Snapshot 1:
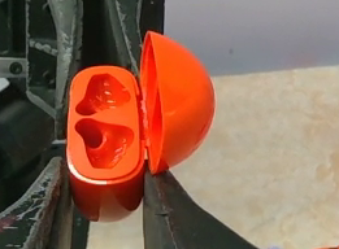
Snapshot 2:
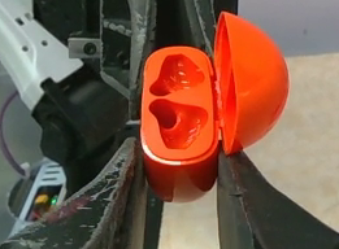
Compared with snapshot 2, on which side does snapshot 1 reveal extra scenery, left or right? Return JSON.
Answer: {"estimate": "right"}
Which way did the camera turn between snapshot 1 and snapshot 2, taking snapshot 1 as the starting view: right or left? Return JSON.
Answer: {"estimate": "left"}
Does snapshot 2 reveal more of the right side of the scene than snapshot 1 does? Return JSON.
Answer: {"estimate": "no"}
